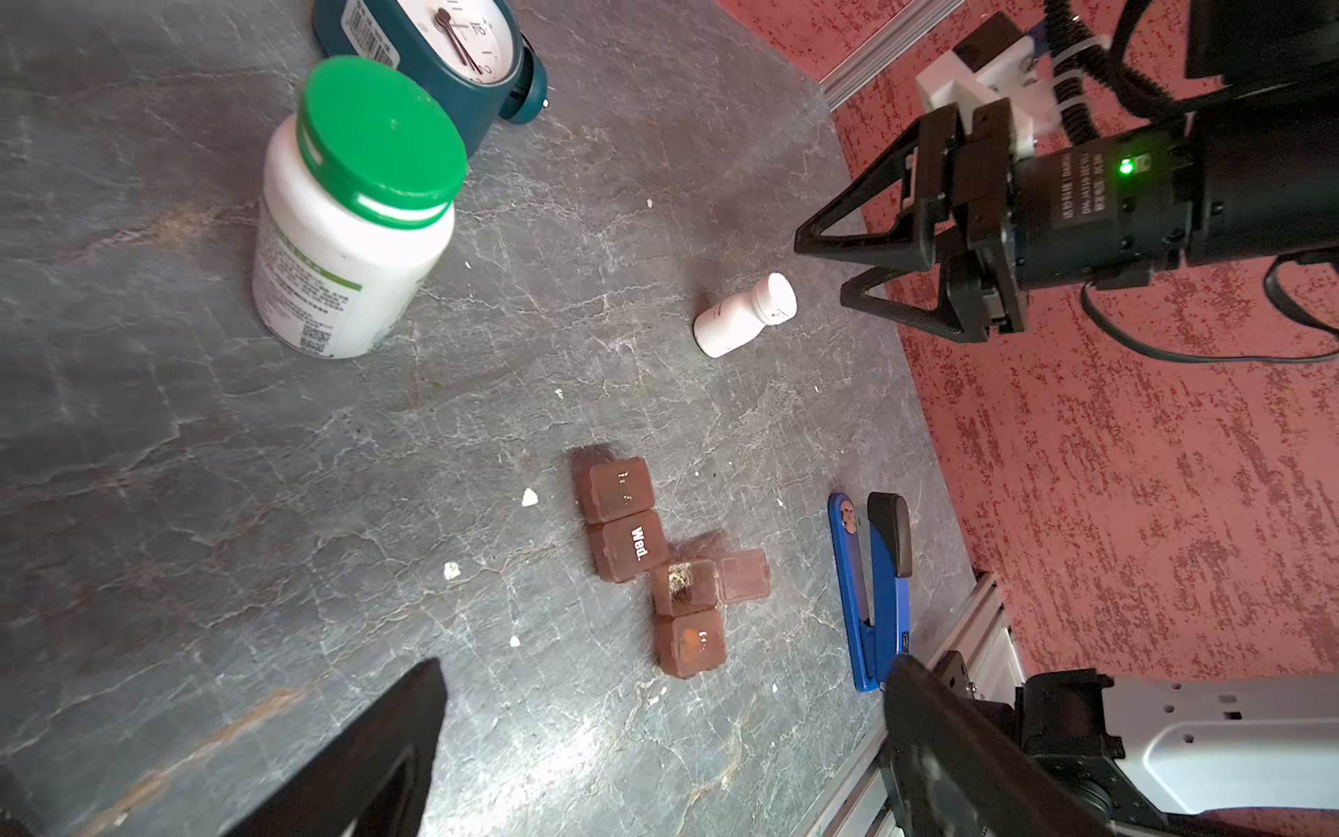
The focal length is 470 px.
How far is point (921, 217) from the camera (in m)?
0.212
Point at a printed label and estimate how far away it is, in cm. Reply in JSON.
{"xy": [365, 33], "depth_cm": 20.7}
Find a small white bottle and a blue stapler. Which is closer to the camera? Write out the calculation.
Small white bottle: pixel (727, 323), depth ~ 34.4 cm
Blue stapler: pixel (876, 637), depth ~ 38.7 cm
Compare the depths: 34.4 < 38.7
Closer to the camera: small white bottle
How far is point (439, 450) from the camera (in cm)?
22.0
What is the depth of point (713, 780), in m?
0.274
